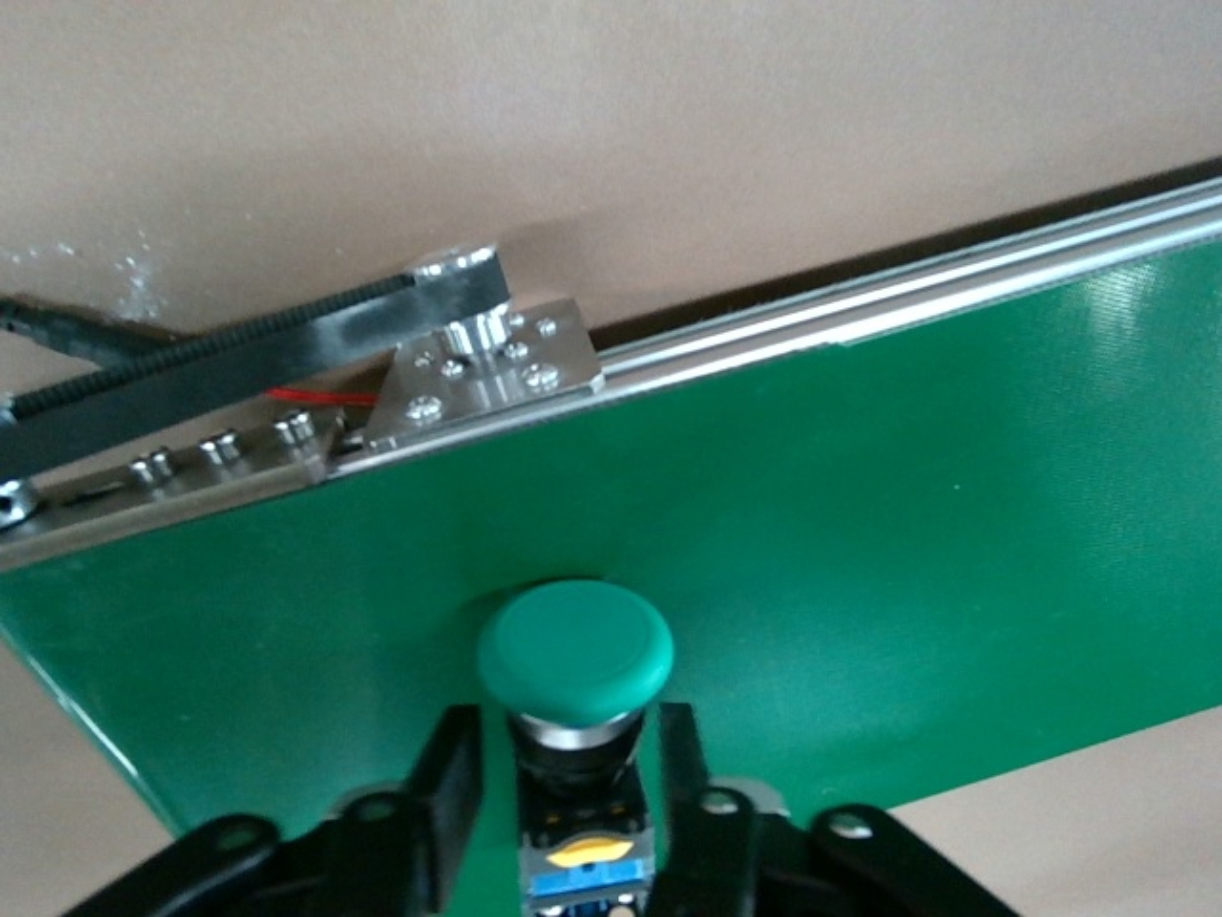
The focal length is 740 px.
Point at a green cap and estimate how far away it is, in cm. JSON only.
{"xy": [579, 650], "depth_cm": 14.3}
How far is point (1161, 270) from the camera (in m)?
0.151
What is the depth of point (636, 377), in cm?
14.7
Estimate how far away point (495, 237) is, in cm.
19.2
